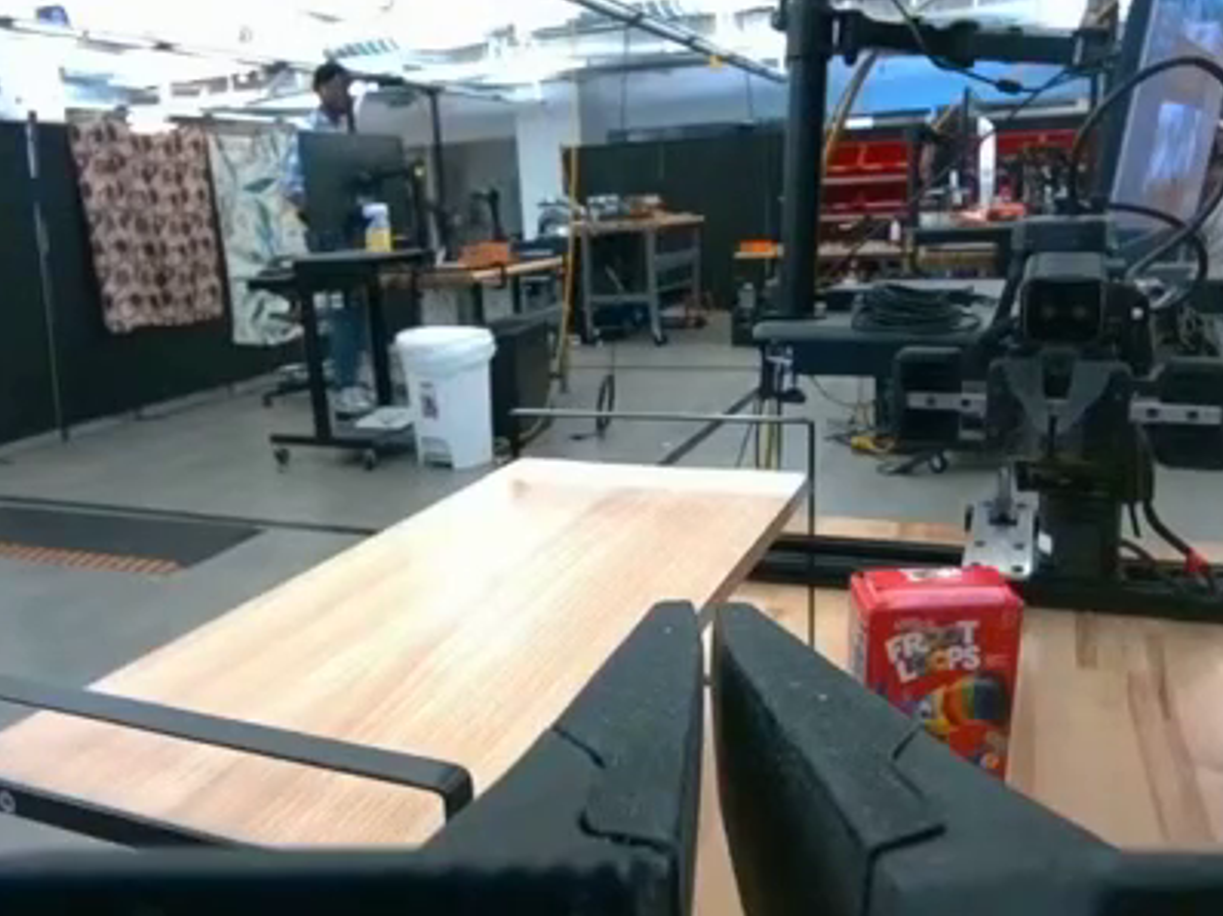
[request] Moving sideways, through which edge could the red cereal box at pixel (935, 616) leave the frame after the shorter trip: left or right?
[reply] Right.
[request] If I flick the red cereal box at pixel (935, 616) sideways toward whichever left-or-right border of the image is closest, does it go right or left?
[reply] Right.
